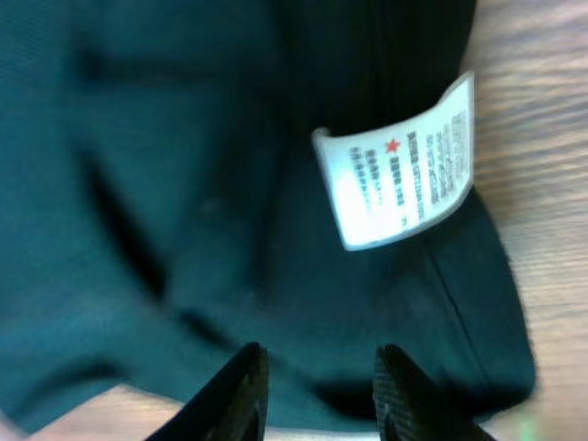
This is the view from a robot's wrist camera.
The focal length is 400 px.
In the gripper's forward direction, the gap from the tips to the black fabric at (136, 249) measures 2.6 in.
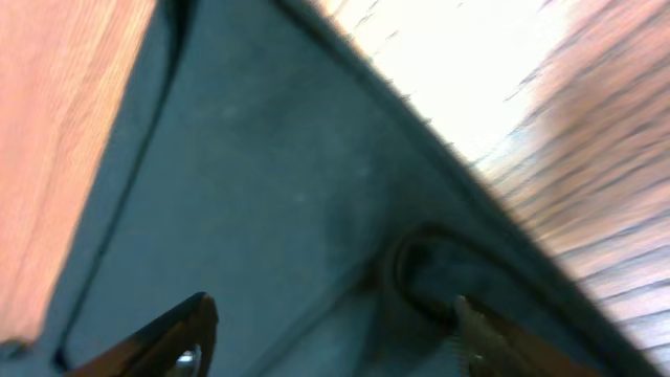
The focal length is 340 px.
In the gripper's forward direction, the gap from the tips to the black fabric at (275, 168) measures 2.8 in.
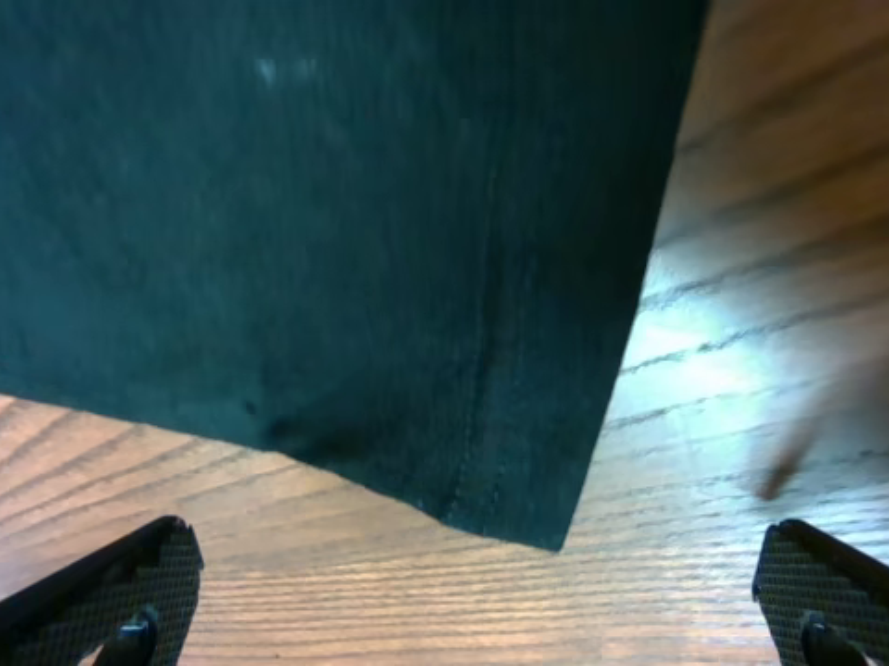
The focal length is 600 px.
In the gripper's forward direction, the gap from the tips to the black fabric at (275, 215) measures 0.5 in.
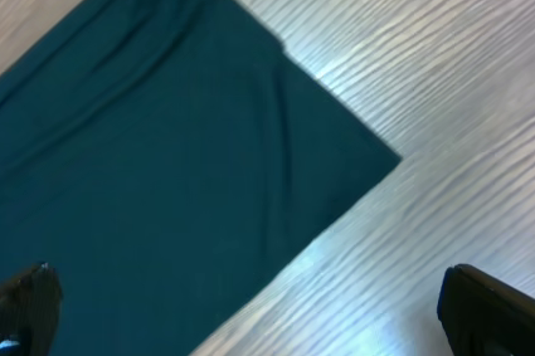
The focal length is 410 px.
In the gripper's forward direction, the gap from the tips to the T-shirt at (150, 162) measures 13.7 in.
